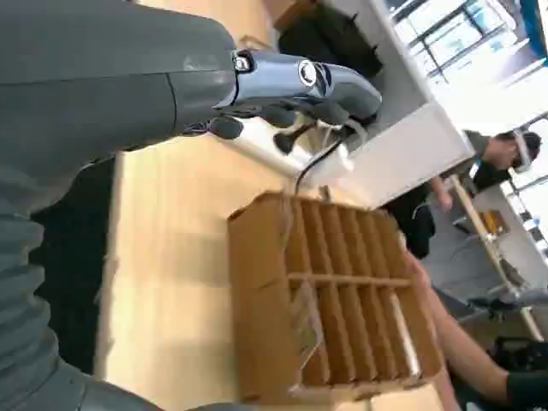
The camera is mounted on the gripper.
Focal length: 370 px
Give me the range from the camera to pixel (335, 378).
0.33 metres
How far back from the lens is pixel (324, 22)?
0.84 metres
how far is it pixel (473, 177) to pixel (501, 240)
0.51 metres
which is nearer, pixel (286, 143) or pixel (501, 240)
pixel (286, 143)
Depth-wise, which is further back, pixel (322, 334) or pixel (473, 177)?
pixel (473, 177)
Give an estimate of the distance between pixel (335, 378) and pixel (444, 244).
2.36 metres
